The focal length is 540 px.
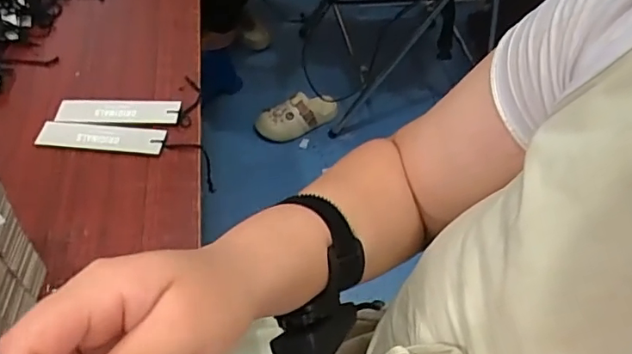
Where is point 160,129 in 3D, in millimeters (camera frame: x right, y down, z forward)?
(-161, -50, 560)

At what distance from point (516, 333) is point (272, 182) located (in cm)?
122.9

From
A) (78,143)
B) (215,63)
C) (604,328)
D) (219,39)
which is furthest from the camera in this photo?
(215,63)

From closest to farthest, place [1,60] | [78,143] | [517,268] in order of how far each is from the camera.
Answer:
[517,268] → [78,143] → [1,60]

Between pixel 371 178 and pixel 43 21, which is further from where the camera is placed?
pixel 43 21

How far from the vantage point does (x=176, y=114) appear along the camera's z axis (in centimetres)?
57.3

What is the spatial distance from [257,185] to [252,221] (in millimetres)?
1125

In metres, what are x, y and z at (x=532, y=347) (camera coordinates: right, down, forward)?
(0.095, 0.075, 0.237)

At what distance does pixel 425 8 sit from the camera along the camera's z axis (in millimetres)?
1296

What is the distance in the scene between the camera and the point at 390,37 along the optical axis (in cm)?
132.4

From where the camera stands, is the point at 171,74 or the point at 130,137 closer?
the point at 130,137

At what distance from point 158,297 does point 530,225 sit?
168mm

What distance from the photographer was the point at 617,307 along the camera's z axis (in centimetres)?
21.7

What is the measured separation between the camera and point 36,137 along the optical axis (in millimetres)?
554

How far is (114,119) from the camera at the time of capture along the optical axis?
0.57m

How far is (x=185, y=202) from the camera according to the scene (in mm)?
505

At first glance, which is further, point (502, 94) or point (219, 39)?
point (219, 39)

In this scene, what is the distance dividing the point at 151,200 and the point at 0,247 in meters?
0.14

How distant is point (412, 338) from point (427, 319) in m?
0.01

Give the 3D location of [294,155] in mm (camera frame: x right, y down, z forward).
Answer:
(-61, -59, 1514)

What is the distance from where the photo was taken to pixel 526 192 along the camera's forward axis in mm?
258

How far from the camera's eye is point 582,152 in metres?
0.25

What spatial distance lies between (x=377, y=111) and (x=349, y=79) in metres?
0.14
